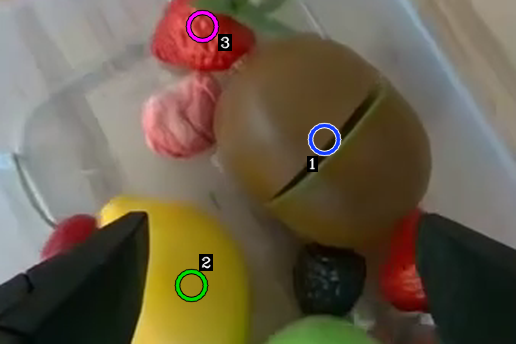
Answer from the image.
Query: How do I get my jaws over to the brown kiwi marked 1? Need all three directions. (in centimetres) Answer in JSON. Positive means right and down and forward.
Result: {"right_cm": 0.9, "down_cm": -1.6, "forward_cm": 2.1}
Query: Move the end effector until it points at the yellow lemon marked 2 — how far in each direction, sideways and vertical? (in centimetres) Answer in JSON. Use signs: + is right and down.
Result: {"right_cm": -2.6, "down_cm": 2.5}
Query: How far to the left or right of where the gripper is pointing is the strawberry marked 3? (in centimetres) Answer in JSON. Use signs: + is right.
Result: {"right_cm": -2.4}
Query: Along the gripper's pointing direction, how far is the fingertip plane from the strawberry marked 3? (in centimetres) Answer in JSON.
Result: {"estimate_cm": 5.5}
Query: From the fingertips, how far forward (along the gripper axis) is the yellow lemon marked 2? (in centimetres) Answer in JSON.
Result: {"estimate_cm": 1.9}
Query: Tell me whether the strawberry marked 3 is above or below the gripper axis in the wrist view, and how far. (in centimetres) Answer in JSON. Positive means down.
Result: {"down_cm": -4.1}
